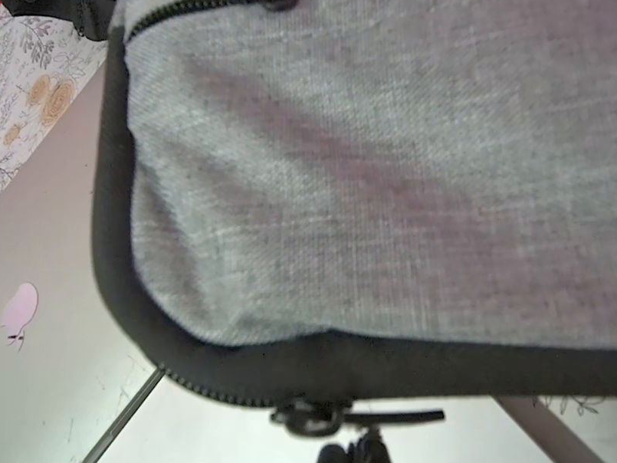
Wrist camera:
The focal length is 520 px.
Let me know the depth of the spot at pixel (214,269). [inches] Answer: Its depth is about 3.7 inches.
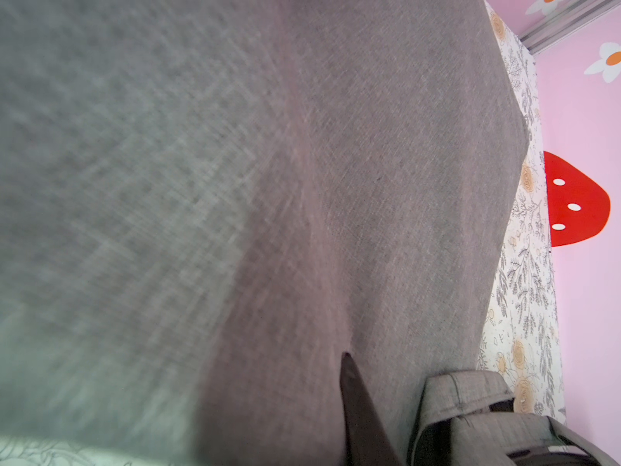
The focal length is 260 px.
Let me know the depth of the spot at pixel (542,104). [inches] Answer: Its depth is about 17.5 inches.
